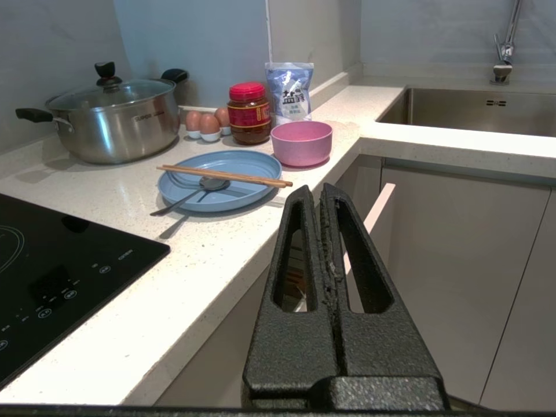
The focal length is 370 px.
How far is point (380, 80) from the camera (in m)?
1.22
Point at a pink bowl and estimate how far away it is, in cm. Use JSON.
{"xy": [308, 142], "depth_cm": 65.2}
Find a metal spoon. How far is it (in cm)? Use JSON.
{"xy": [211, 184], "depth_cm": 61.5}
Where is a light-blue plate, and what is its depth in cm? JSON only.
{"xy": [247, 163], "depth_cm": 70.0}
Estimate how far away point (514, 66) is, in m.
1.09
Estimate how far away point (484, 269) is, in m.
0.84
